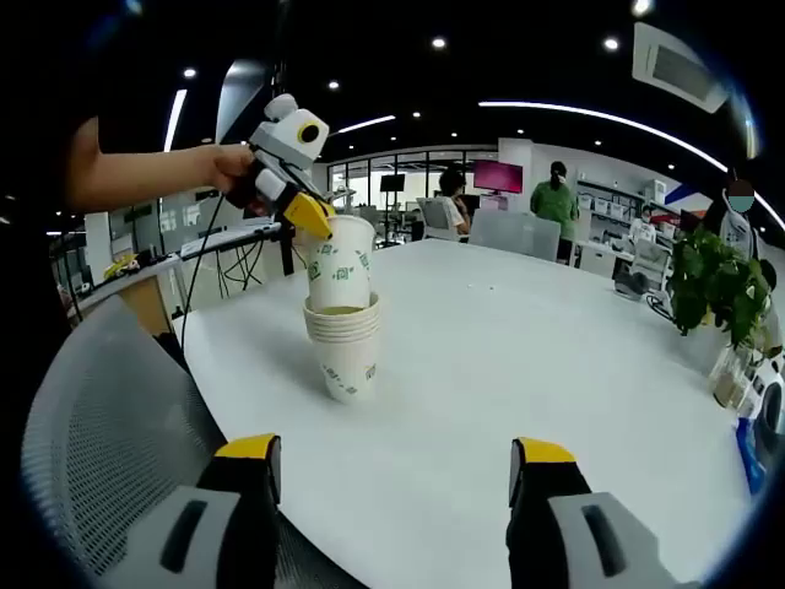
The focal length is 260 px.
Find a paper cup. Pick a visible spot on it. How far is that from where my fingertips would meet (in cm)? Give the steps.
Where the fingertips would meet: pixel (415, 421), depth ≈ 12.8 cm
Paper cup: pixel (339, 260), depth ≈ 21.6 cm
Ahead = object depth - fingertip depth = 21.6 - 12.8 = 8.8 cm
Right of the fingertips ≈ -5.8 cm
Down from the fingertips ≈ -10.3 cm
Straight-line distance = √(ahead² + right² + down²) = √(8.8² + (-5.8)² + (-10.3)²) = 14.7 cm
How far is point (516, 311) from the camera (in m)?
0.494
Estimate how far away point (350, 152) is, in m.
5.162
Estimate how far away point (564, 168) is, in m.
1.721
